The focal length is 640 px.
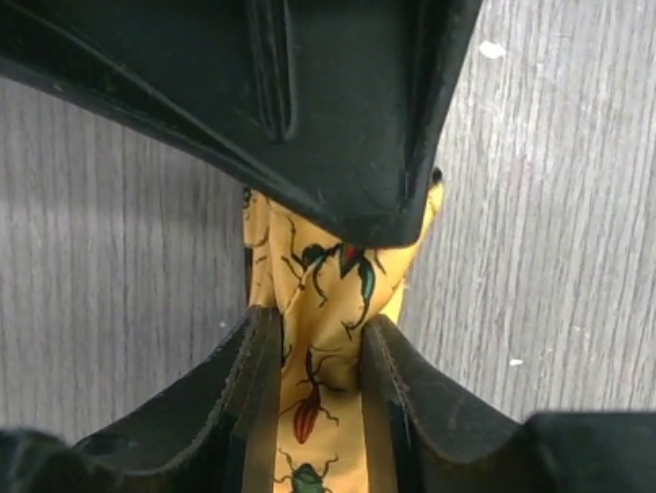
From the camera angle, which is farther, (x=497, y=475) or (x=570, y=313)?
(x=570, y=313)

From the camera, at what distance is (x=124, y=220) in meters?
0.162

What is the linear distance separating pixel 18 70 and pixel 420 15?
5.0 cm

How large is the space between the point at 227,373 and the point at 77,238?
0.270 ft

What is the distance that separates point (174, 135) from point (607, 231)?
117 mm

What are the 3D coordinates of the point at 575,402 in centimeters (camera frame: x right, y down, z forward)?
(6.7, 4.2, 17.2)

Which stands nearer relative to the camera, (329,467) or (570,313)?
(329,467)

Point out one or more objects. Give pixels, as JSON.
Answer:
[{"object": "tie", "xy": [319, 277]}]

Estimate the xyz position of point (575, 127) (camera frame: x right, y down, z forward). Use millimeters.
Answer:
(61, -29, 156)

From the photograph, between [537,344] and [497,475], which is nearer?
[497,475]

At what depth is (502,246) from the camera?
0.163 metres

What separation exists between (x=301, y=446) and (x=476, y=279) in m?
0.061

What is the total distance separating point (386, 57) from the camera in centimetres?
8.5

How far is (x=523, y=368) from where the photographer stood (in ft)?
0.558

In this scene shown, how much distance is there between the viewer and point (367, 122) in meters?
0.093

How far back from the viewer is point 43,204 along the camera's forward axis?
16.2cm

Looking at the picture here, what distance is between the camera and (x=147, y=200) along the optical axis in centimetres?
16.1

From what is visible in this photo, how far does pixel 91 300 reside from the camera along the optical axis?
6.57 inches
